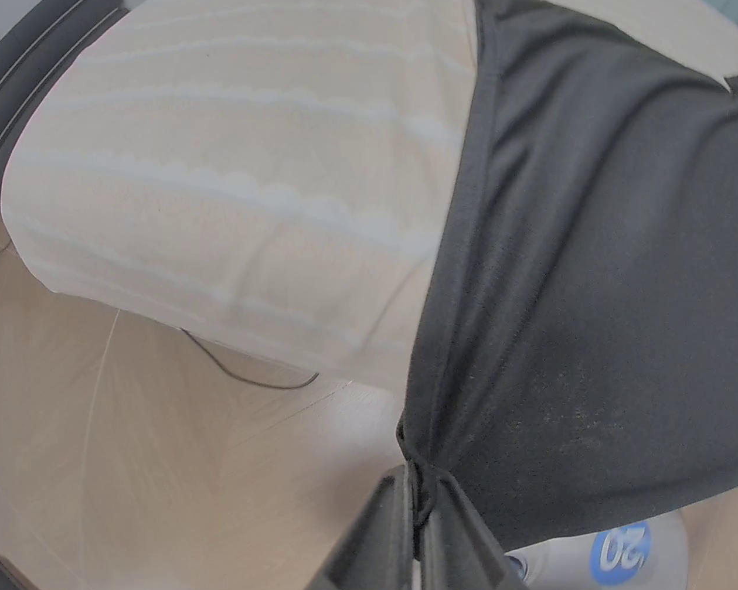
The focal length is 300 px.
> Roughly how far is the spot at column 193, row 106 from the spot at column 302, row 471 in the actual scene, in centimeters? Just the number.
57.3
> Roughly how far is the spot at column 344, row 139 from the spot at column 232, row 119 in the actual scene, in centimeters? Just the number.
8.5
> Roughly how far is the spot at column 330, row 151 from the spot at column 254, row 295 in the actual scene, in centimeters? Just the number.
9.5
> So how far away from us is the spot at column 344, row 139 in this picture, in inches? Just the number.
6.7
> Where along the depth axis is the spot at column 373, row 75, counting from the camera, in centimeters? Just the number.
18.8
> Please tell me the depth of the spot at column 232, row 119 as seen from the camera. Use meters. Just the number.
0.185
